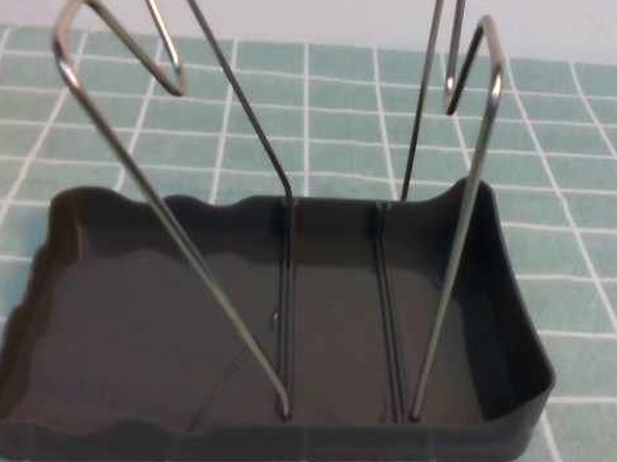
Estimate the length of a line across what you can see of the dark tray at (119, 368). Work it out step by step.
Actual size ≈ 27.0 cm
Edges: (9, 320), (530, 321)
Apparent size = √((530 − 9)² + (321 − 320)²) = 521 px
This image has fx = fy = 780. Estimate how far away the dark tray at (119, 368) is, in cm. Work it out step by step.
Depth = focal length × actual size / apparent size = 780 × 27.0 / 521 = 40.4 cm
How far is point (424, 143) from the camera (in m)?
0.60
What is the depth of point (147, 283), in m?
0.45
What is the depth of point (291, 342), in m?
0.43
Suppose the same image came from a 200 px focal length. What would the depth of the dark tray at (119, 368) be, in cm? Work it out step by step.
Depth = focal length × actual size / apparent size = 200 × 27.0 / 521 = 10.4 cm
